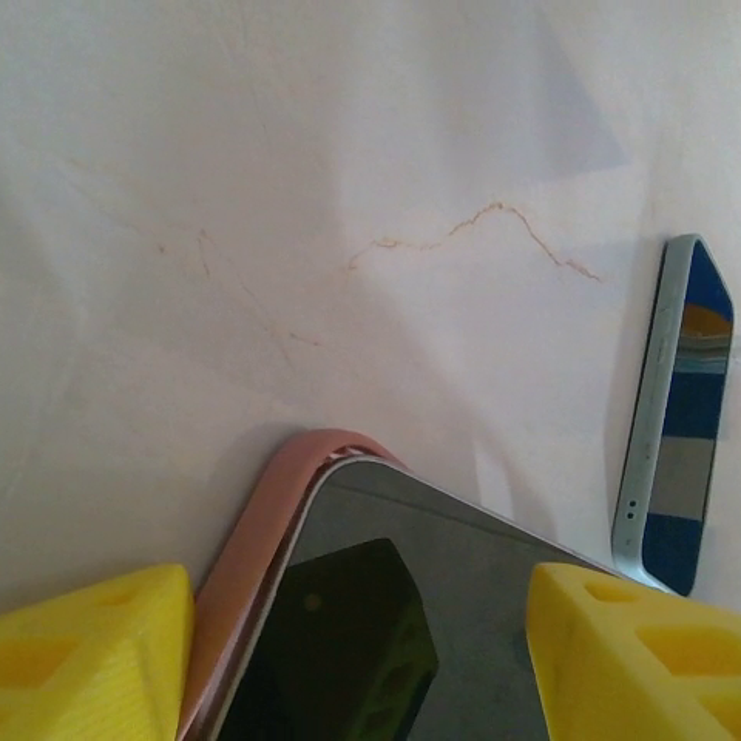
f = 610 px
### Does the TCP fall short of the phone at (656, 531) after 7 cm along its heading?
yes

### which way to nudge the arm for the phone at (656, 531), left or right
right

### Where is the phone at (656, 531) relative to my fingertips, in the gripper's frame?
right by 11.4 cm, down by 8.3 cm, forward by 11.1 cm

